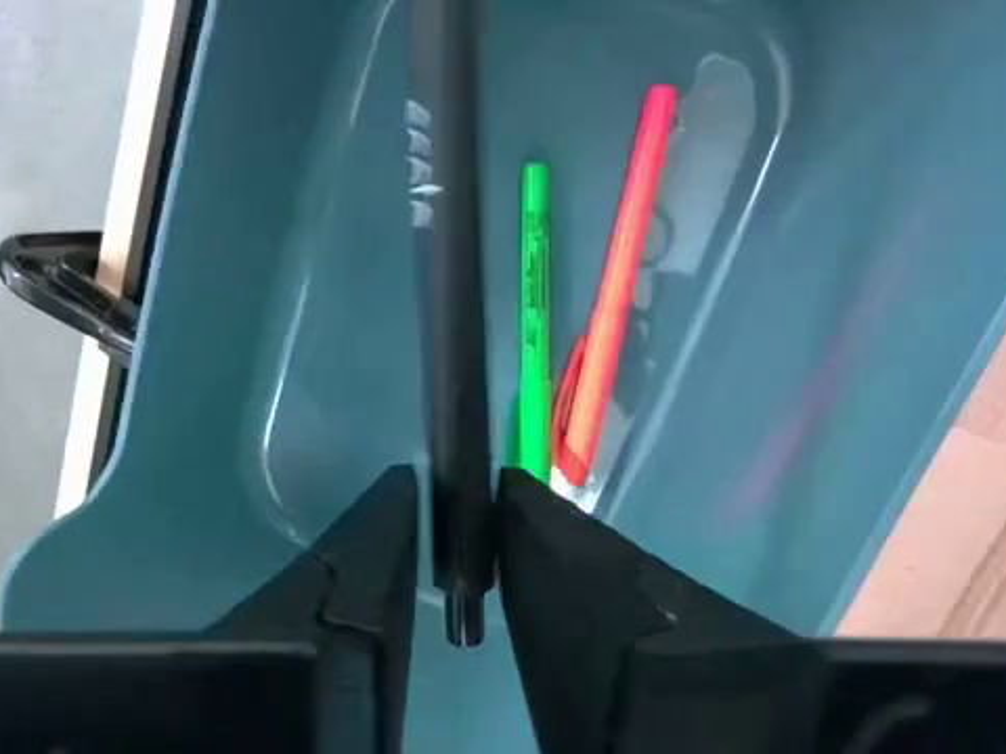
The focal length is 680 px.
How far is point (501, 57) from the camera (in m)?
0.23
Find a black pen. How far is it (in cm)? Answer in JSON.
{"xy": [449, 315], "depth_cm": 9.7}
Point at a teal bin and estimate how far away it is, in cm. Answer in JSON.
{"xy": [254, 334], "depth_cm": 26.3}
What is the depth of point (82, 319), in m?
0.26
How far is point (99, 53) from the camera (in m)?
1.21
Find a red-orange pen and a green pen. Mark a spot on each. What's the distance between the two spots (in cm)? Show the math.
Red-orange pen: at (621, 264), depth ≈ 23.6 cm
Green pen: at (533, 315), depth ≈ 24.5 cm
Gap across the image ≈ 3.3 cm
Depth gap = 24.5 - 23.6 = 0.9 cm
Straight-line distance = √(gap across the image² + depth gap²) = √(3.3² + 0.9²) = 3.4 cm
